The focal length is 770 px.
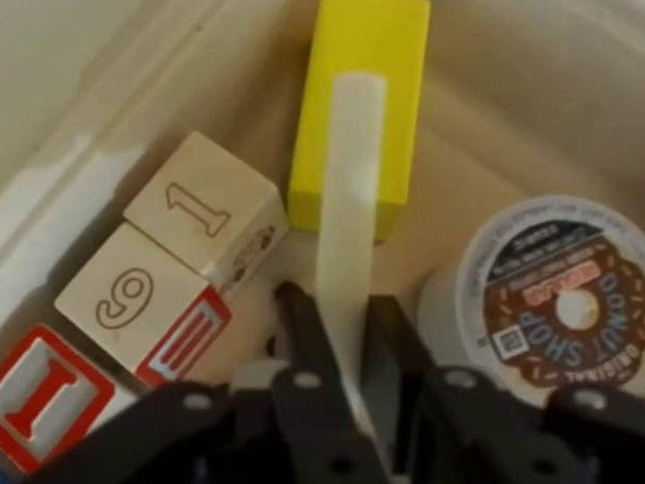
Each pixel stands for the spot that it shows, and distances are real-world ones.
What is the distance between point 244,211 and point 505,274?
0.209ft

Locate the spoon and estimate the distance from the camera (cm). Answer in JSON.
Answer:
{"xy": [351, 167], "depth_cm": 16.8}

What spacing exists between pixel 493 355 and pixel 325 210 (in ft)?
0.16

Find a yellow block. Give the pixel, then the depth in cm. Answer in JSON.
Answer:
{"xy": [394, 32], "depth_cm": 21.2}

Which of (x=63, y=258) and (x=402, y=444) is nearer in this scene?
(x=402, y=444)

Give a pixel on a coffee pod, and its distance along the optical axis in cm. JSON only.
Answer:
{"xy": [579, 304], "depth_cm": 18.4}

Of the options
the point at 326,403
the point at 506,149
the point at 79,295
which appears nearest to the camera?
the point at 326,403

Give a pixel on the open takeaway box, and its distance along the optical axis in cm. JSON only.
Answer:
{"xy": [579, 88], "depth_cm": 21.8}

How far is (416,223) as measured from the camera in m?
0.23

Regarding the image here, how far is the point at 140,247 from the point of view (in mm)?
197

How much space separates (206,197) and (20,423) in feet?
0.24

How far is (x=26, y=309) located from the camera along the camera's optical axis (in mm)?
185

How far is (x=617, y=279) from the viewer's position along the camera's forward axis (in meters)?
0.19

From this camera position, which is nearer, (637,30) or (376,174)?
(376,174)

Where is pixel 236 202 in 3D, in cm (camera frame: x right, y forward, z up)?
(-2.2, 19.8, 1.0)

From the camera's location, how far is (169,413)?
113mm

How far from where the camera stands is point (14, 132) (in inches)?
9.32

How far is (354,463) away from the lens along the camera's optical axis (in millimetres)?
99

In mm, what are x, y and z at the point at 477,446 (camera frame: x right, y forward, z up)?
(20, 107, -27)

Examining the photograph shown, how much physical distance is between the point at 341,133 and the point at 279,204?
0.04m

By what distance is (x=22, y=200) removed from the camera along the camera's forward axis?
17.9 centimetres
